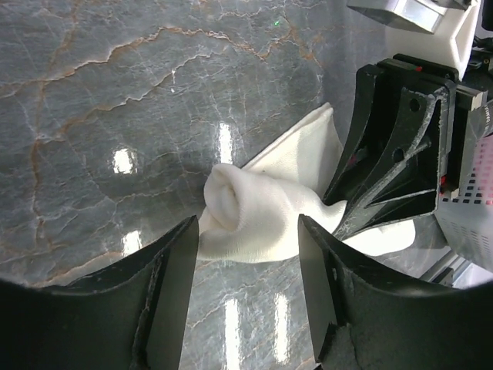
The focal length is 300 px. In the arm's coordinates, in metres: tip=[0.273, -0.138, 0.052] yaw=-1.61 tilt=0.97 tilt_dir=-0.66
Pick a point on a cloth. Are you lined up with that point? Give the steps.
Cloth: at (256, 202)
Spot straight below the gripper: (203, 210)
Offset right in the picture ≈ 0.021 m
Offset up in the picture ≈ 0.005 m
Picture right, in the arm's axes = (cos(yaw), sin(yaw)) = (cos(-1.61), sin(-1.61)) = (-0.039, -0.999)
Picture up, in the arm's axes = (-sin(yaw), cos(yaw)) = (0.999, -0.039)
Move = offset right × picture right + offset up × picture up = 0.021 × (-0.039, -0.999) + 0.005 × (0.999, -0.039) = (0.004, -0.021) m
Goal = tip + move = (0.273, -0.138) + (0.004, -0.021) = (0.277, -0.159) m
Length of the move = √(0.004² + (-0.021)²) = 0.021 m
Lined up (within 0.02 m)? 0.021 ≥ 0.02, so no
